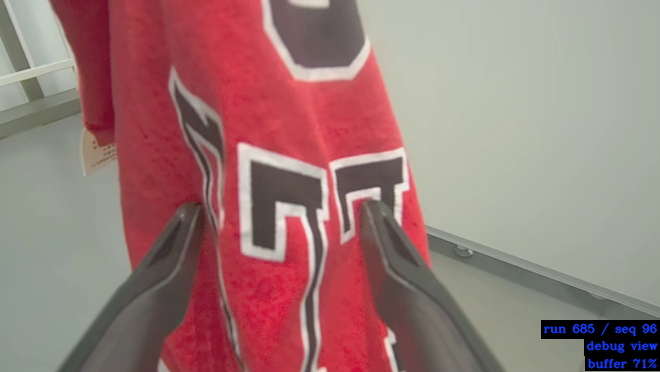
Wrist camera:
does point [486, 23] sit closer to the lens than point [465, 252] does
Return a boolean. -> true
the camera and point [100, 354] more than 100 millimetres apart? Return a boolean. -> false
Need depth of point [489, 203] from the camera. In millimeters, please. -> 763 millimetres or so.
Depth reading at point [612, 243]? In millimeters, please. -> I'd say 661 millimetres.
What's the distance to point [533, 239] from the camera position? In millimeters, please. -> Somewhere near 740 millimetres.
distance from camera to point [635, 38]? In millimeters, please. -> 530 millimetres.
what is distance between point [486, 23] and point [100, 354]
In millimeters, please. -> Approximately 694 millimetres.
